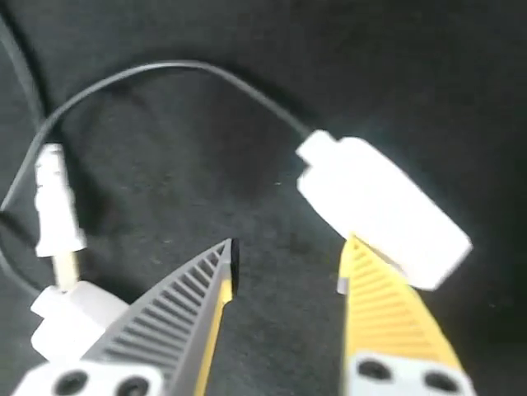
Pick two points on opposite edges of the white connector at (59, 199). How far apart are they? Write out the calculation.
Real size ≈ 5.3 cm
Endpoints: (59, 144), (61, 289)
Size in the image = √((61 − 59)² + (289 − 144)²) = 145 px
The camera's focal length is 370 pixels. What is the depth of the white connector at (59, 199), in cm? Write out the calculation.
Depth = focal length × real size / size in the image = 370 × 5.3 / 145 = 13.5 cm
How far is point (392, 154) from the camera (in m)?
0.13
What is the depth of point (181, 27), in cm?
12.7
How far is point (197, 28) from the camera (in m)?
0.13
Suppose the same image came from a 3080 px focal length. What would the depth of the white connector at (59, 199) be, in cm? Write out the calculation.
Depth = focal length × real size / size in the image = 3080 × 5.3 / 145 = 112.6 cm
